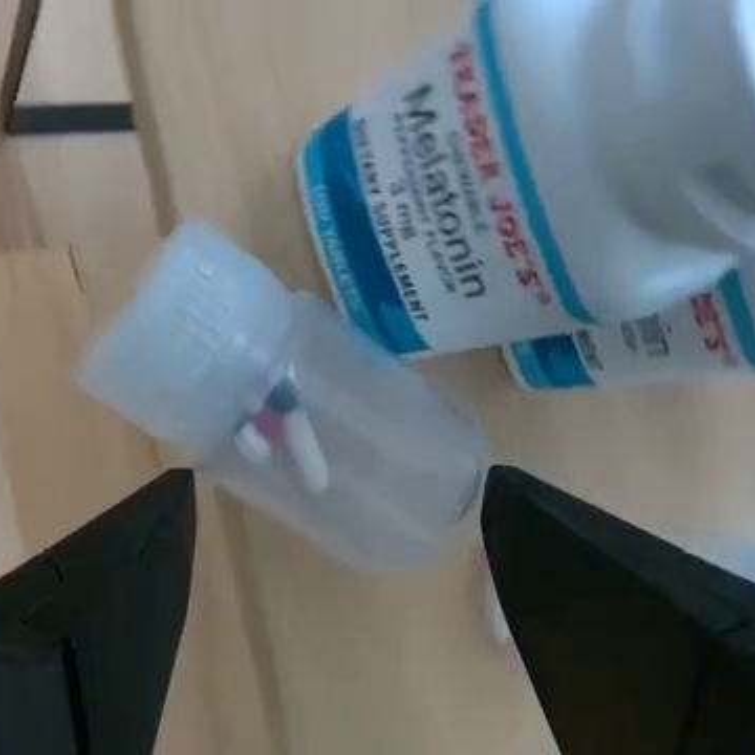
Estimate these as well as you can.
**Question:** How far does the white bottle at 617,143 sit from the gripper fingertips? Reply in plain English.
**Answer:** Around 0.063 m, I'd say.

